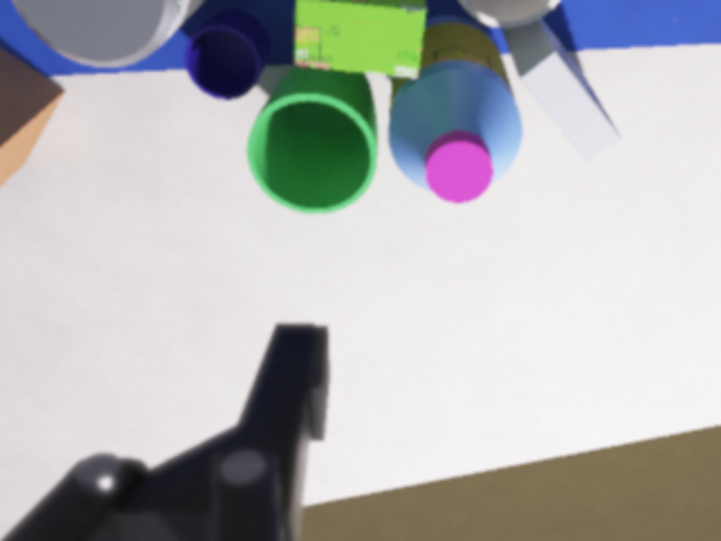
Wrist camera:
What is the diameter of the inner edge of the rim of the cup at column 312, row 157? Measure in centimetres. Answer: 6.1
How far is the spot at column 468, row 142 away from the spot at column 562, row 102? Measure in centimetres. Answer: 6.7
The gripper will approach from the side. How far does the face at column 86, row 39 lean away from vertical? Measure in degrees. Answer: 90
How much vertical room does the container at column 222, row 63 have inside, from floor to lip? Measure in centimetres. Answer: 3.5
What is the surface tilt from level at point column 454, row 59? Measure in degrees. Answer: 89
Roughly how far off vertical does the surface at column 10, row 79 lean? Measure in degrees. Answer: 0
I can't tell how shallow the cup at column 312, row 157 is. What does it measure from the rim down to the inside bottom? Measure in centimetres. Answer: 8.5
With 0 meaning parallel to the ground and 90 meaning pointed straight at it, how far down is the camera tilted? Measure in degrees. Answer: 57
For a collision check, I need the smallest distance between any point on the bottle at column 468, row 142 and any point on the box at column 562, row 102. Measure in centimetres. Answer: 0.7
